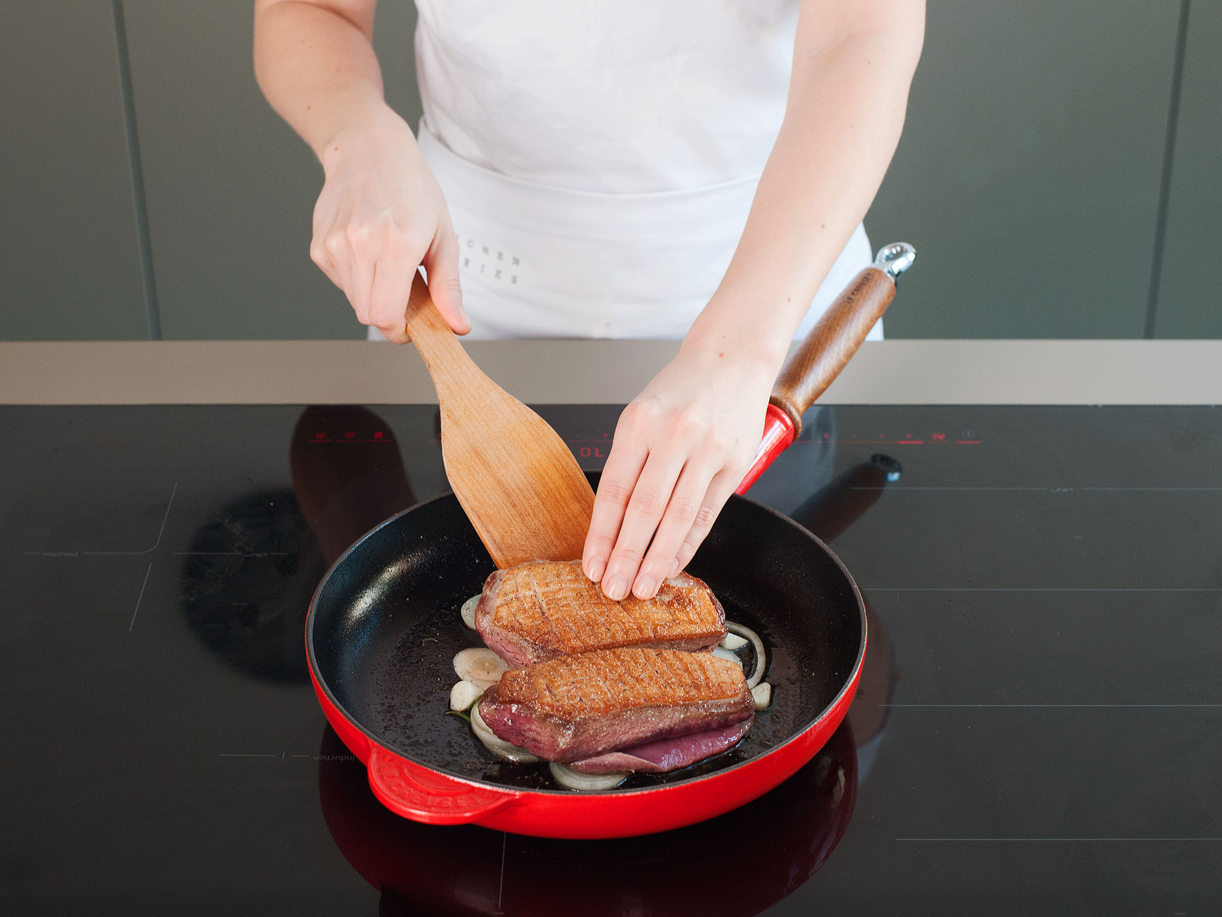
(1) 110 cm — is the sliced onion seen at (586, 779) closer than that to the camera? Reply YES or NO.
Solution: YES
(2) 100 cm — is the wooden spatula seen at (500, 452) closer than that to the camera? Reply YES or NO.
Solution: YES
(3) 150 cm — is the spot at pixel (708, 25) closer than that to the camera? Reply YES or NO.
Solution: YES
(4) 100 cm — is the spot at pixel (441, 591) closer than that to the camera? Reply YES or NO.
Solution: YES
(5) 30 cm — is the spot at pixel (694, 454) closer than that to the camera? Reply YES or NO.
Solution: NO
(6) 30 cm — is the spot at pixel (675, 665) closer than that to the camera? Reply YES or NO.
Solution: NO
